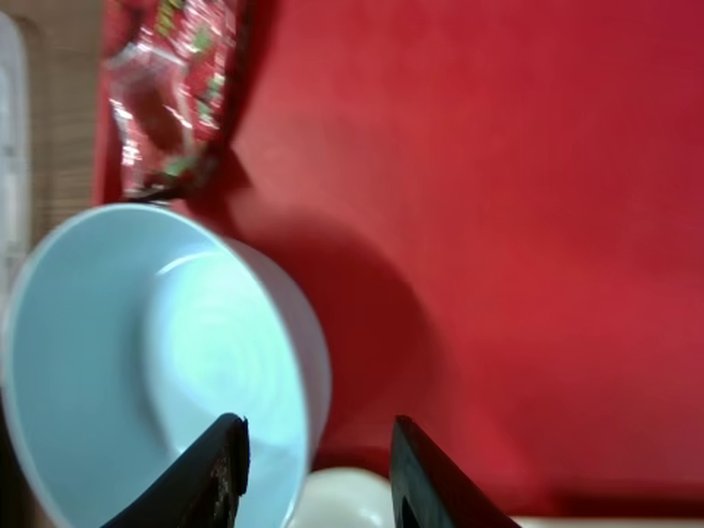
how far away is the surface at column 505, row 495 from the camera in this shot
approximately 15.5 centimetres

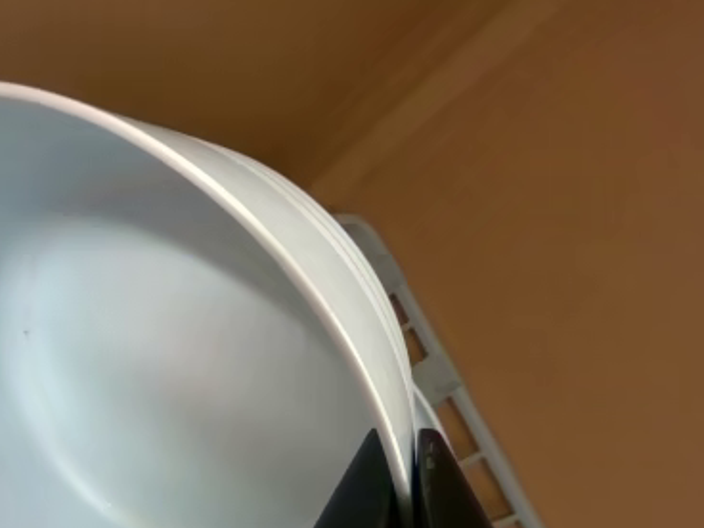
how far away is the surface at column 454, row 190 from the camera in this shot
approximately 48.4 centimetres

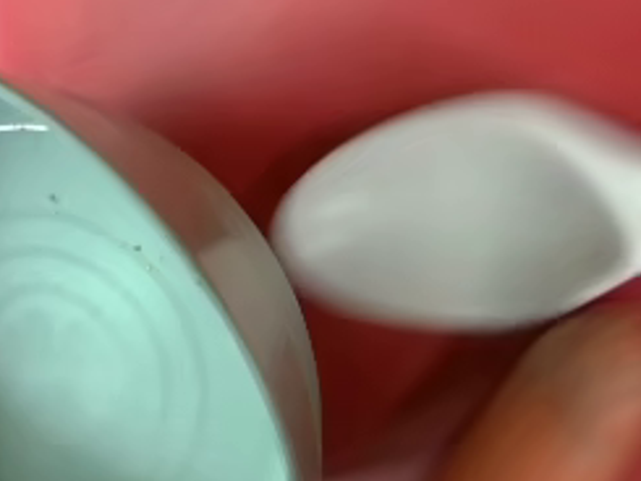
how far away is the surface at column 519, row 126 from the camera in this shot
approximately 12.1 centimetres

